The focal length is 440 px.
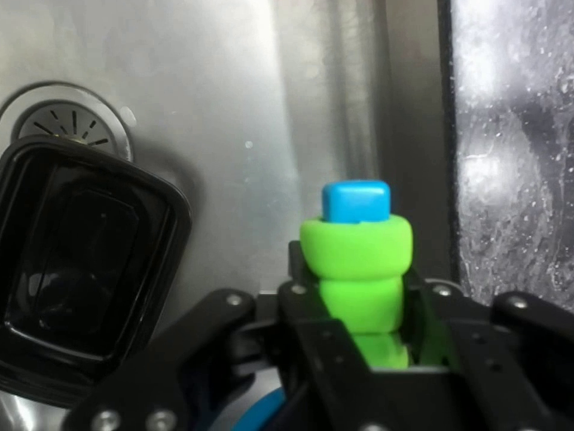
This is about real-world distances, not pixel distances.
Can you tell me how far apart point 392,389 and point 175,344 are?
48 mm

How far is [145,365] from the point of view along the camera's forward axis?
0.092 m

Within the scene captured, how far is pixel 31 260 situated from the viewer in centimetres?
37.1

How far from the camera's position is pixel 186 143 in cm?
36.5

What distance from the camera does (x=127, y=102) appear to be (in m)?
0.352

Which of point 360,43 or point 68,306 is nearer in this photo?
point 360,43

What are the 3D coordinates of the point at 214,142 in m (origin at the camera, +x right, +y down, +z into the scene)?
(-0.061, -0.062, 0.367)

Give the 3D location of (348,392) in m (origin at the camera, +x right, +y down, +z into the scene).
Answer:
(0.011, 0.031, 0.078)

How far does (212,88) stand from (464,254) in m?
0.227

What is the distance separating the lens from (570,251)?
0.859 feet

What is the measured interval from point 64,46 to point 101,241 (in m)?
0.160

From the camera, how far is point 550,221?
25.5cm

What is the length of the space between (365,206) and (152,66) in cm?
27.1

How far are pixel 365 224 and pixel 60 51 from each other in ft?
1.024

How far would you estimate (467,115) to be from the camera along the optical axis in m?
0.232

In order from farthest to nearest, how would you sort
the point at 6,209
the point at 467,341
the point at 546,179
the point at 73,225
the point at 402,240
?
the point at 73,225 → the point at 6,209 → the point at 546,179 → the point at 402,240 → the point at 467,341

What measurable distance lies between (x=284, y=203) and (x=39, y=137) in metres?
0.198

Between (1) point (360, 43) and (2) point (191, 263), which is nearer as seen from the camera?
(1) point (360, 43)

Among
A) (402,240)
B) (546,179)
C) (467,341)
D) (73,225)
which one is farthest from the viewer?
(73,225)

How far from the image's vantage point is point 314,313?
0.111 m

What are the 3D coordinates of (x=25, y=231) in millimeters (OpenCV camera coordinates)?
(-220, 13, 360)

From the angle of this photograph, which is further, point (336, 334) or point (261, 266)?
point (261, 266)

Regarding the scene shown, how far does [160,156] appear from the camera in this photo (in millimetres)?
367
